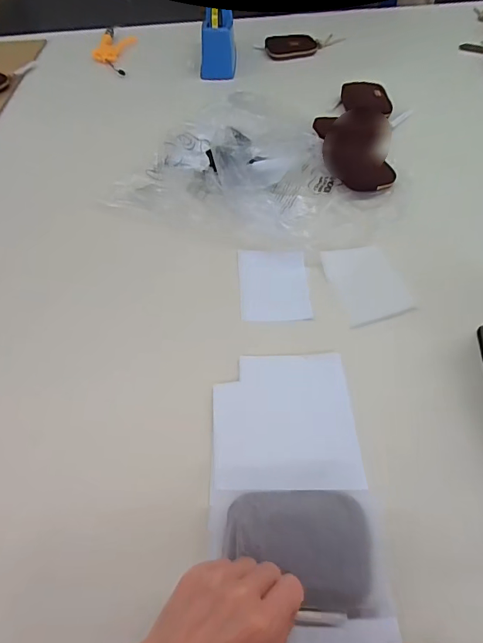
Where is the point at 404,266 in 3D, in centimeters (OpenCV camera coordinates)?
(21.0, -7.1, 53.6)

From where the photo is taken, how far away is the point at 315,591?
12.71 inches

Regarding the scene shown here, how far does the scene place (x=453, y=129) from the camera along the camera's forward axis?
2.284 ft

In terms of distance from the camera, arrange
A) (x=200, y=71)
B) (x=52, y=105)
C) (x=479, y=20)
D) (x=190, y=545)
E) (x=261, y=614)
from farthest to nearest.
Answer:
(x=479, y=20) > (x=200, y=71) > (x=52, y=105) > (x=190, y=545) > (x=261, y=614)

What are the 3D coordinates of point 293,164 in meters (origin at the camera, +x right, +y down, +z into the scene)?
(0.085, -0.253, 0.672)

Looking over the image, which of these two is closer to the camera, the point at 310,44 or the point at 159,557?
the point at 159,557

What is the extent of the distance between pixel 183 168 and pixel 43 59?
0.58 m

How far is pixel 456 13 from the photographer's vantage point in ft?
3.37

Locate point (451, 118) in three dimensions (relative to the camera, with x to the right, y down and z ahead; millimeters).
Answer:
(363, -352, 720)

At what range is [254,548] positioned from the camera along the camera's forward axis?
12.92 inches

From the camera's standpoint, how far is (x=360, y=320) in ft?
1.72

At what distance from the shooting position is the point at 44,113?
0.79m

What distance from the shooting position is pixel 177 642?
261 millimetres

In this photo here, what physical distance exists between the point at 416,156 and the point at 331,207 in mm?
183

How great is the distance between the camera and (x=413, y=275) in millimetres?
527

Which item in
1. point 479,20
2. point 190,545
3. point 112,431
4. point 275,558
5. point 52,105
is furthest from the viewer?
point 479,20

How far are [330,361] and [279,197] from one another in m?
0.28

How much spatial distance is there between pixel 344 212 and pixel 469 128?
292mm

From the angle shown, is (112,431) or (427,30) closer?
(112,431)

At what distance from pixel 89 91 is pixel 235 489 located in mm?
829

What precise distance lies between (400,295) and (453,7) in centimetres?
99.2

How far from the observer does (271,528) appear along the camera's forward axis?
33.3 cm

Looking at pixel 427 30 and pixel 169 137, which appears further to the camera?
pixel 427 30
